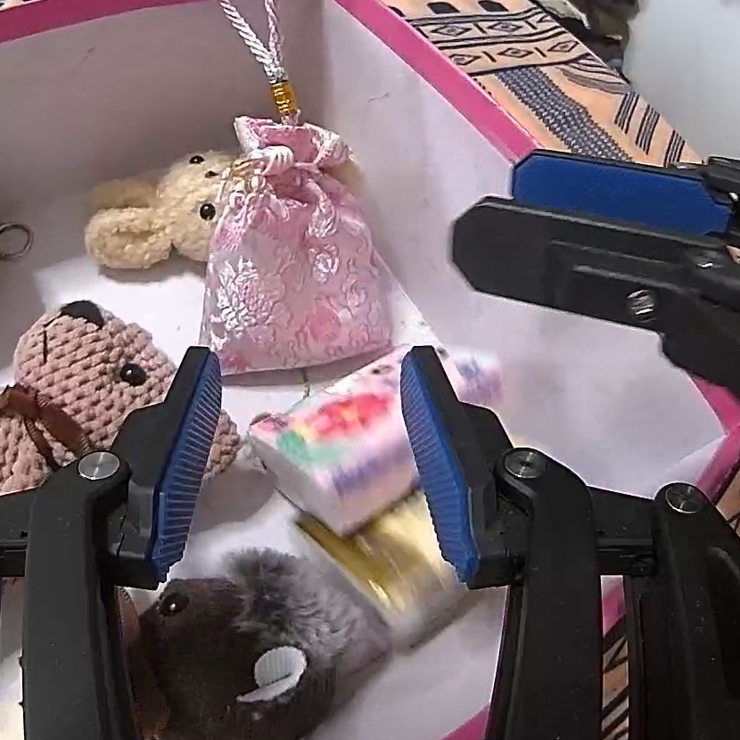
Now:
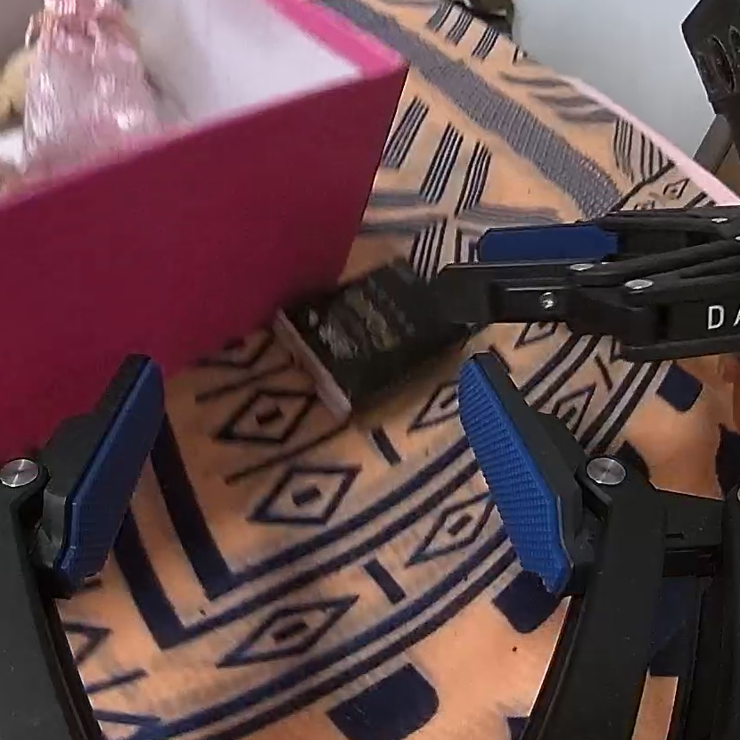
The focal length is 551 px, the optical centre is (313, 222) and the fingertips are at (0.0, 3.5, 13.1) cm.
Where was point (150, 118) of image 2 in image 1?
[375, 306]
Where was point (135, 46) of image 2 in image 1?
[360, 206]
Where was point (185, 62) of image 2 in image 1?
[399, 201]
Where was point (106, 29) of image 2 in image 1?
[327, 187]
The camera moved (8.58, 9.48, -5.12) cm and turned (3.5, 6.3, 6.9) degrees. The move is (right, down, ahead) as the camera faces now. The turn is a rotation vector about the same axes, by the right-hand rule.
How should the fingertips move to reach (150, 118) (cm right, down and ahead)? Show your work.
Match in image 1: (375, 306)
Lens distortion: small
Without the rotation = (375, 306) rotated by (-3.5, -6.3, -6.9) degrees = (326, 336)
Disparity in y = 336 − 118 = 218 px
Pixels from centre = 336 − 222 = 114 px
Depth = (focal length × move down − pixels from centre × move ahead) ÷ disparity = (551 × 9.48 − 114 × (-5.12)) ÷ 218 = (5223.48 − (-583.68)) ÷ 218 = 5807.16 ÷ 218 = 26.6 cm
Right of the camera ≈ -8.3 cm
Down from the camera ≈ -5.3 cm
Offset = (right, down, depth) − fingertips = (-8.3, -5.3, 26.6) − (0.0, 3.5, 13.1) = (-8.3, -8.8, 13.5) cm
Is that point where the fingertips would close? no
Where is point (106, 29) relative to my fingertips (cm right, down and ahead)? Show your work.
Match in image 1: (327, 187)
Lens distortion: too large to triangulate
Depth ≈ 24.7 cm
Right of the camera ≈ -10.3 cm
Down from the camera ≈ -9.6 cm
Offset = (right, down, depth) − fingertips = (-10.3, -9.6, 24.7) − (0.0, 3.5, 13.1) = (-10.3, -13.1, 11.6) cm
Is that point where the fingertips would close? no
